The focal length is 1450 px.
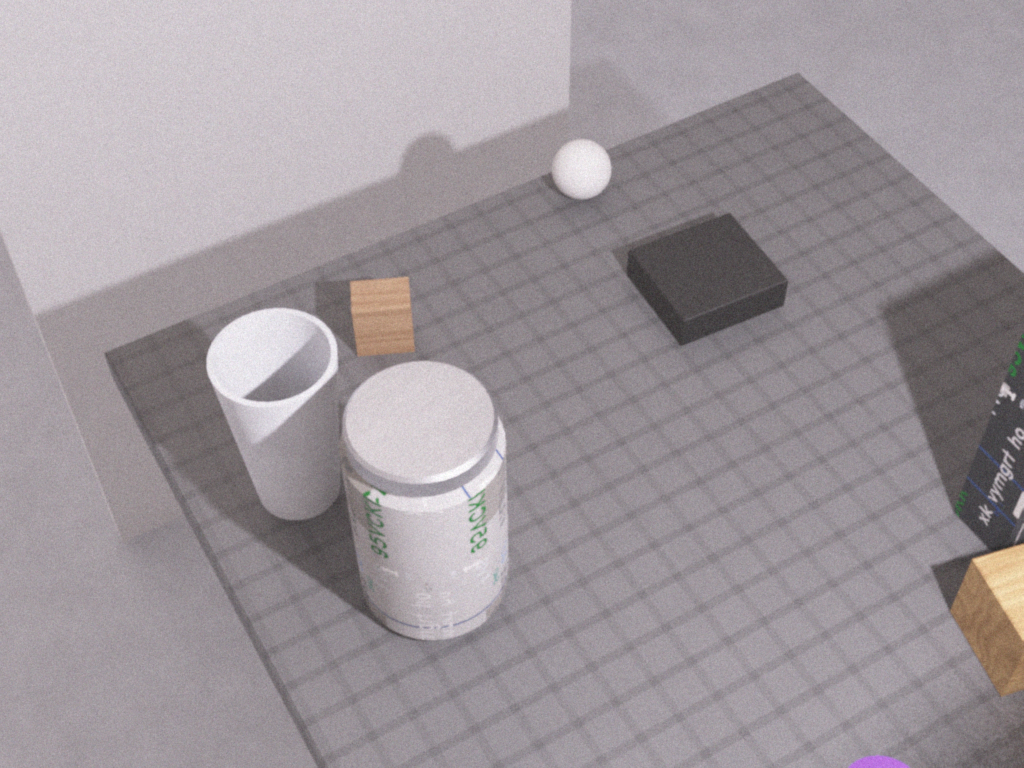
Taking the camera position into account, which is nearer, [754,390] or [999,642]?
[999,642]

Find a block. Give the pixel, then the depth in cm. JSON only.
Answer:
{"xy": [382, 316], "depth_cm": 87.4}

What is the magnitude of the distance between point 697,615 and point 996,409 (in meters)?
0.19

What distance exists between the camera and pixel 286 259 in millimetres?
1411

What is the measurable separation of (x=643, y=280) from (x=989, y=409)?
8.78 inches

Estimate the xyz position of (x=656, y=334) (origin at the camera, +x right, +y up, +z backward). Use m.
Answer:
(0.090, 0.031, -0.908)

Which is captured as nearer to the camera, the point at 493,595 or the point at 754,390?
the point at 493,595

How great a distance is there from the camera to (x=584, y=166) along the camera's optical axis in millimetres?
956

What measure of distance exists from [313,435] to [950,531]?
357 mm

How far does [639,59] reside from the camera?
2100 mm

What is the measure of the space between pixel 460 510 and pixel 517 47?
31.21 inches

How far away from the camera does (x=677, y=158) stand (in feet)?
3.32

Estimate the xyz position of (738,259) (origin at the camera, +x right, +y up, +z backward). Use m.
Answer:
(0.143, 0.078, -0.915)

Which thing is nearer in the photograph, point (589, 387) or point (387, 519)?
point (387, 519)

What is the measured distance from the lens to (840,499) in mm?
827

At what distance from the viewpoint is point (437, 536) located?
0.69 metres

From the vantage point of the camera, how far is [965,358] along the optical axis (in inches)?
35.15

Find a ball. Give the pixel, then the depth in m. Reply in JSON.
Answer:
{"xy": [581, 169], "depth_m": 0.957}

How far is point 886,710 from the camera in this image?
743mm
